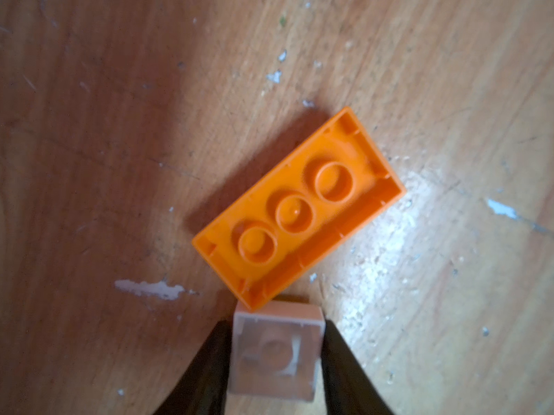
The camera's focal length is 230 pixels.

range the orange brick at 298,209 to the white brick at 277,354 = 0.048 metres
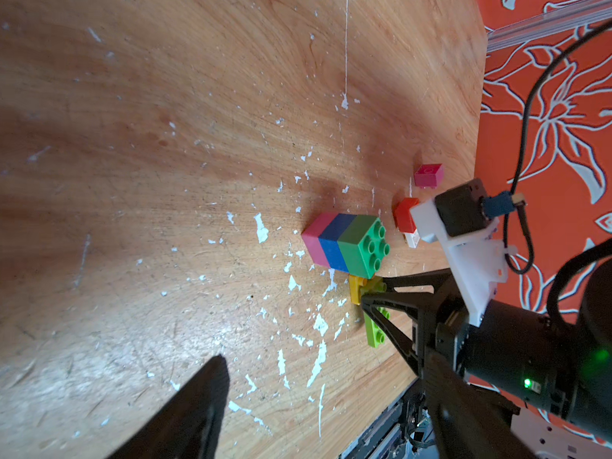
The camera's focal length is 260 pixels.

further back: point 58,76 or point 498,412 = point 498,412
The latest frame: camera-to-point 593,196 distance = 0.524 metres
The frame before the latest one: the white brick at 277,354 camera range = 0.082 metres
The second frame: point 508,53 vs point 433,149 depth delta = 0.226 metres
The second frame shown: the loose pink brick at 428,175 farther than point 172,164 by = 0.204 metres
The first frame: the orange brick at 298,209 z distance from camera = 0.082 metres
